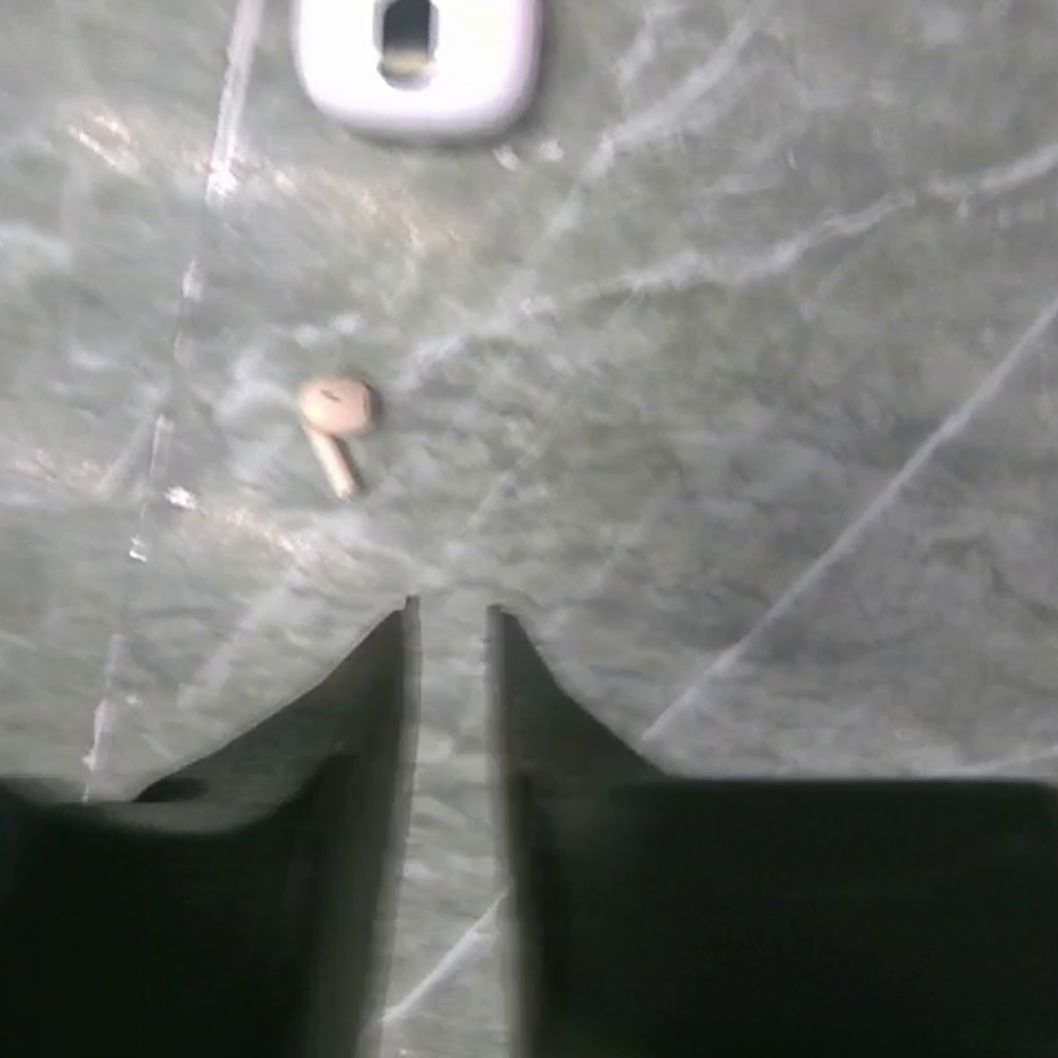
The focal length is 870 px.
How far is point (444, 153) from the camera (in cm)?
20.8
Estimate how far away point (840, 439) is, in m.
0.214
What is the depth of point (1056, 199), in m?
0.198
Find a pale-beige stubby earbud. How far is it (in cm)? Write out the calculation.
Position in the image: (336, 408)
Edges: (336, 378), (336, 494)
Apparent size = 494 - 378 = 116 px
Physical size ≈ 3.1 cm
Depth = focal length × physical size / apparent size = 870 × 3.1 / 116 = 23.2 cm
